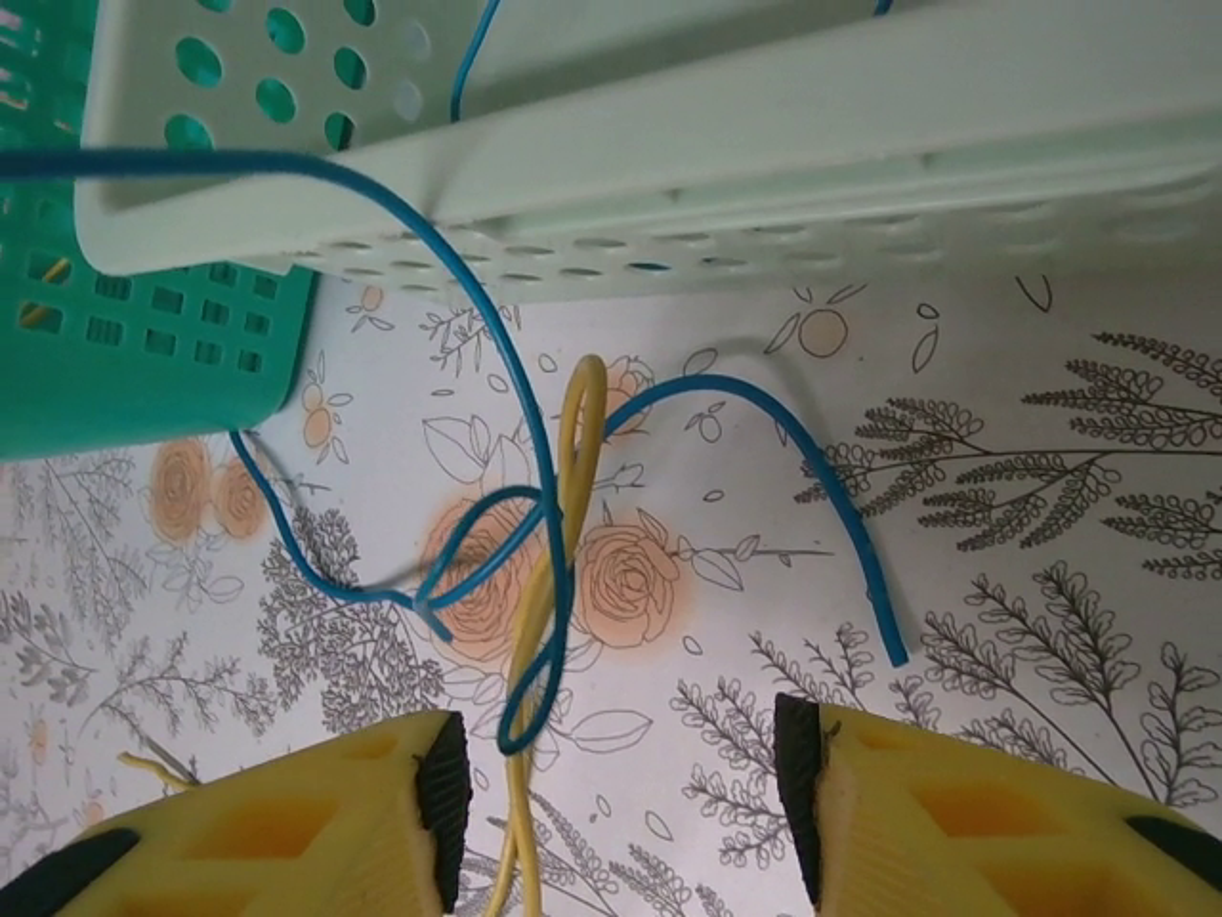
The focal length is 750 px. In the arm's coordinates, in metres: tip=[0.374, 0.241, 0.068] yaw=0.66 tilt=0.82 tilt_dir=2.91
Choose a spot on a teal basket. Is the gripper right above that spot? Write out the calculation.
Teal basket: pixel (134, 363)
Going straight down, the gripper lands at: (784, 689)
Error right in the picture ≈ -0.136 m
Error up in the picture ≈ 0.073 m
Picture right, in the arm's axes = (cos(yaw), sin(yaw)) = (cos(0.66), sin(0.66)) = (0.790, 0.613)
Picture up, in the arm's axes = (-sin(yaw), cos(yaw)) = (-0.613, 0.790)
Move = error right * picture right + error up * picture up = -0.136 * (0.790, 0.613) + 0.073 * (-0.613, 0.790) = (-0.152, -0.026) m
New position = tip + move = (0.374, 0.241) + (-0.152, -0.026) = (0.222, 0.215) m
Distance to move = sqrt((-0.152)^2 + (-0.026)^2) = 0.154 m
Lined up (within 0.02 m)? 0.154 >= 0.02, so no
